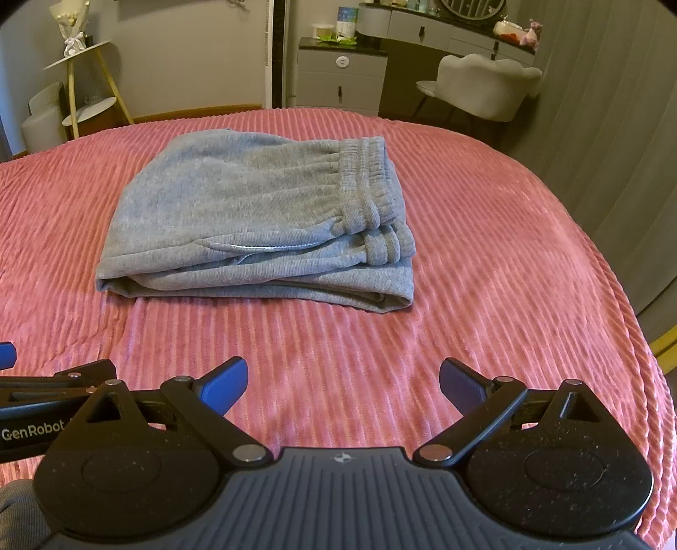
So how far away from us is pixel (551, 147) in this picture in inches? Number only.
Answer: 42.5
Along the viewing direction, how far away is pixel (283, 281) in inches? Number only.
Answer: 11.4
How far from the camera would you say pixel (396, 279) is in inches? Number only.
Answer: 11.6
